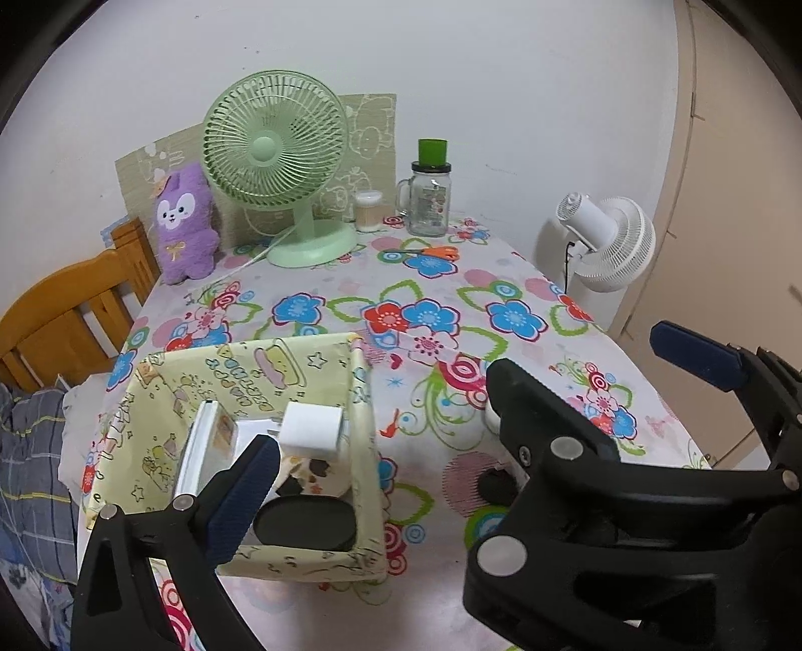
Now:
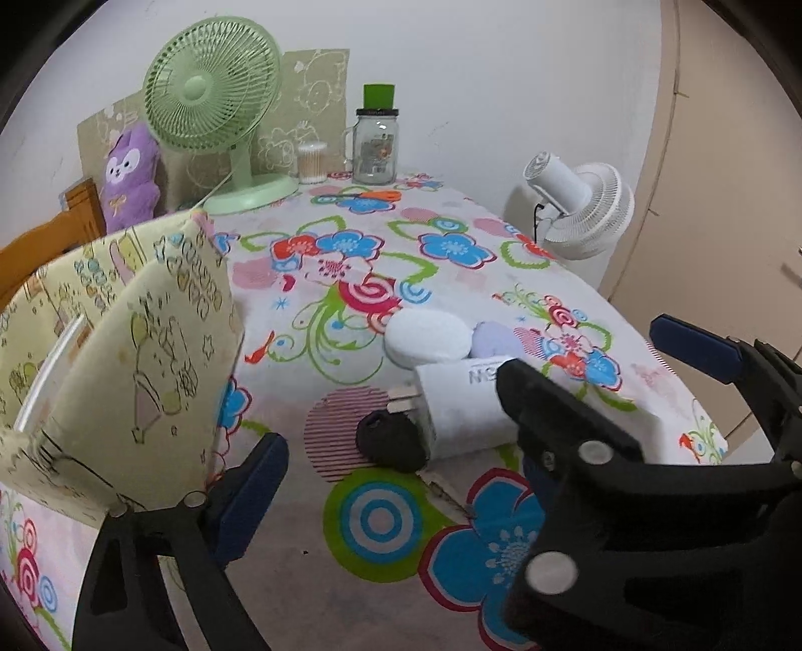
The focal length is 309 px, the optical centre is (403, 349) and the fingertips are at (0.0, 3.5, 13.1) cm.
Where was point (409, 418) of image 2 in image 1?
[508, 473]
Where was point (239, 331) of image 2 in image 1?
[372, 411]
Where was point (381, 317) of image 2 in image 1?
[476, 394]
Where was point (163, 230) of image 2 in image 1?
[318, 347]
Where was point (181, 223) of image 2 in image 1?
[339, 343]
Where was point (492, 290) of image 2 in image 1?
[548, 362]
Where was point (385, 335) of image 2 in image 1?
[483, 410]
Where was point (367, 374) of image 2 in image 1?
[475, 442]
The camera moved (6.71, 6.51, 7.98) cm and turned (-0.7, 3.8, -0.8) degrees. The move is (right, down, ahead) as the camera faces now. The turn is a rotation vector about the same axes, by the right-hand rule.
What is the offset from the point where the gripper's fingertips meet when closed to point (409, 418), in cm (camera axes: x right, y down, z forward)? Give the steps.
Same point in image 1: (508, 473)
Lens distortion: too large to triangulate
Estimated depth ≈ 16.0 cm
Right of the camera = (x - centre x) · depth / focal length = (409 - 403) · 16.0 / 309 = 0.3 cm
Down from the camera = (y - centre y) · depth / focal length = (418 - 349) · 16.0 / 309 = 3.6 cm
Offset = (right, down, depth) - fingertips = (0.3, 3.6, 16.0) - (0.0, 3.5, 13.1) = (0.3, 0.1, 2.9) cm
Would closing now pinch that exact spot? no
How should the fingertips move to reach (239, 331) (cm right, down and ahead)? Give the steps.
Same point in image 1: (372, 411)
Lens distortion: too large to triangulate
Estimated depth ≈ 19.2 cm
Right of the camera ≈ -11.4 cm
Down from the camera ≈ -1.3 cm
Offset = (right, down, depth) - fingertips = (-11.4, -1.3, 19.2) - (0.0, 3.5, 13.1) = (-11.4, -4.8, 6.1) cm
Would closing now pinch that exact spot? no
